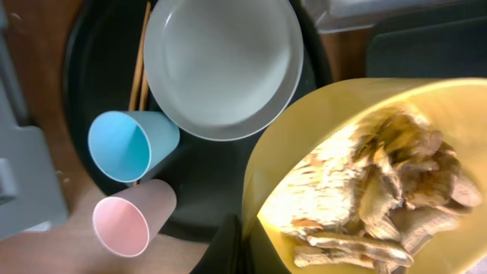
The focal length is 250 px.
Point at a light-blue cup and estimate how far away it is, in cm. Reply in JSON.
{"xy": [132, 136], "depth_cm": 31.5}
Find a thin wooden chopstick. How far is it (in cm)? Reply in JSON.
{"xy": [139, 65], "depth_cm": 32.5}
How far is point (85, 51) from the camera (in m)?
0.343
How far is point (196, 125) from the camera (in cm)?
31.4
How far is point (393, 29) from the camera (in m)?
0.242
